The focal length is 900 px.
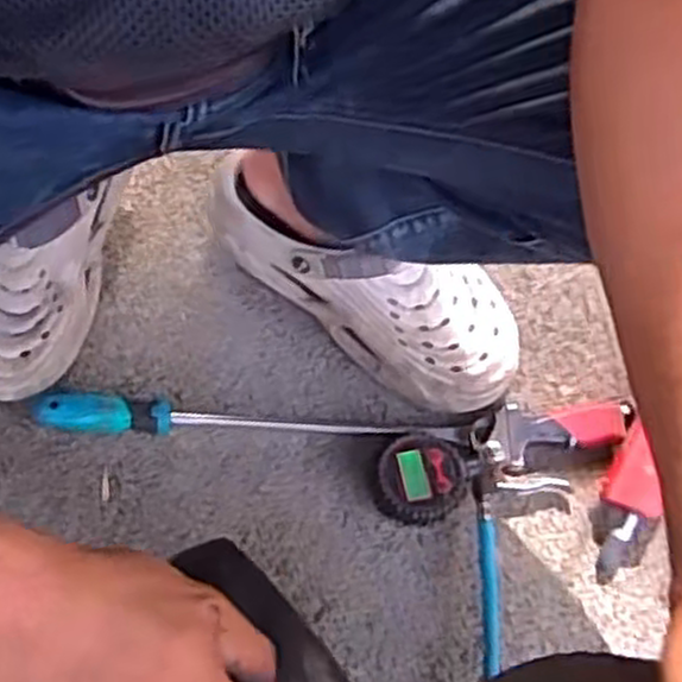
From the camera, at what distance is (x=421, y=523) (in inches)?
27.13

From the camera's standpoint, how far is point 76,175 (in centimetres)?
45.8

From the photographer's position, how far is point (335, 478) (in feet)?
2.333

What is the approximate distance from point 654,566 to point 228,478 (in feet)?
1.112

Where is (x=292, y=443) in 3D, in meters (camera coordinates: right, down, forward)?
(-0.041, 0.085, 0.718)

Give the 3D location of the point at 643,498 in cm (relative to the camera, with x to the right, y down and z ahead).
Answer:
(22.8, 12.4, 71.1)

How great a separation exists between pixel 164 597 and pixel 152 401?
40.7 cm

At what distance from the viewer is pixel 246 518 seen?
688 mm

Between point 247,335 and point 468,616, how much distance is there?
0.931 ft

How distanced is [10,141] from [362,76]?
0.172m

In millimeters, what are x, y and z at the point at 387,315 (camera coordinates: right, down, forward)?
(33, -17, 703)

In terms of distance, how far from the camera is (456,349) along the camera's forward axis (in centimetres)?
71.1

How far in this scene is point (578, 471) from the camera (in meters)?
0.728

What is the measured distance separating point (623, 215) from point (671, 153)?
0.026m

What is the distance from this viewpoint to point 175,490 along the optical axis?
0.691 metres

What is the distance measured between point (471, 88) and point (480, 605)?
40.1cm

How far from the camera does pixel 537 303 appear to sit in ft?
2.635

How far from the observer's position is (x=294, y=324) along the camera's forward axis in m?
0.757
